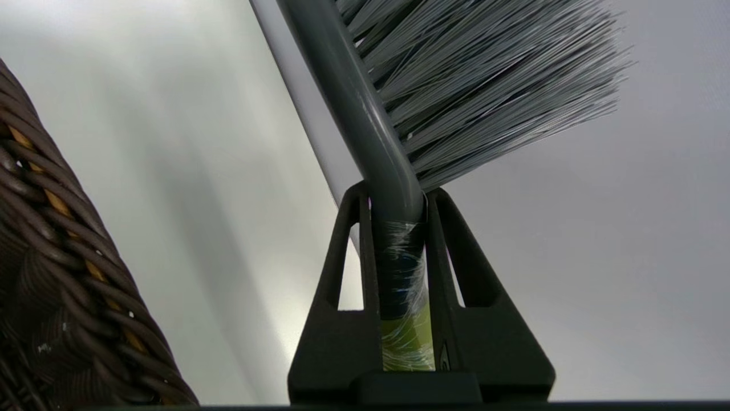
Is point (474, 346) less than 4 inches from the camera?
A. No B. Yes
B
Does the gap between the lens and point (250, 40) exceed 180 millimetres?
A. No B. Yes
B
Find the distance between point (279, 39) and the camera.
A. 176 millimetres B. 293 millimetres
B
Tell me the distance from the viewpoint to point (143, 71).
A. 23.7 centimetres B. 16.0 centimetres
A
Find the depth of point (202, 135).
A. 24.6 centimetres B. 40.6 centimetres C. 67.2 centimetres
A
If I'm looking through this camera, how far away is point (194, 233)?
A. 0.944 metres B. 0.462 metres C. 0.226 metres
C
